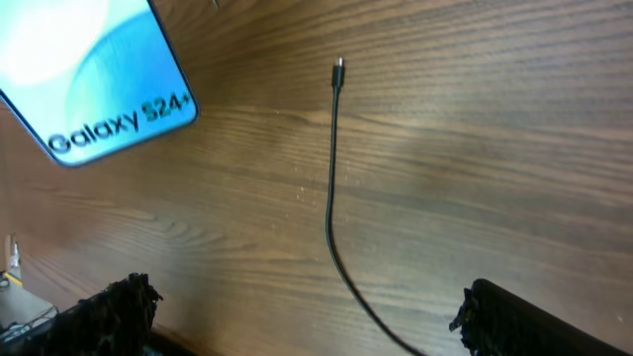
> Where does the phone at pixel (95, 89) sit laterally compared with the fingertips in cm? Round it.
10 centimeters left
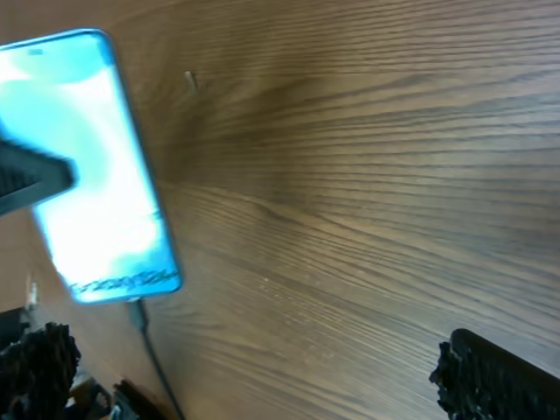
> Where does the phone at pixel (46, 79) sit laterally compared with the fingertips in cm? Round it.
11 centimeters left
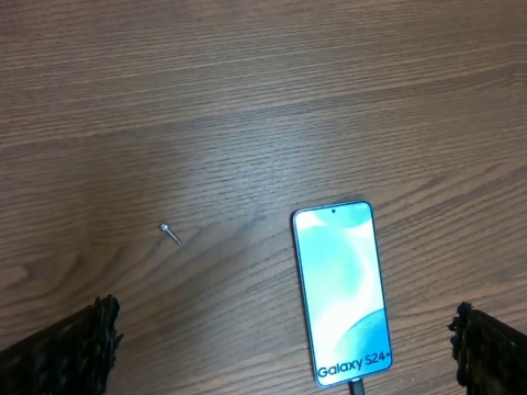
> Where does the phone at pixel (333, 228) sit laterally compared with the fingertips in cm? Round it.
4 centimeters right
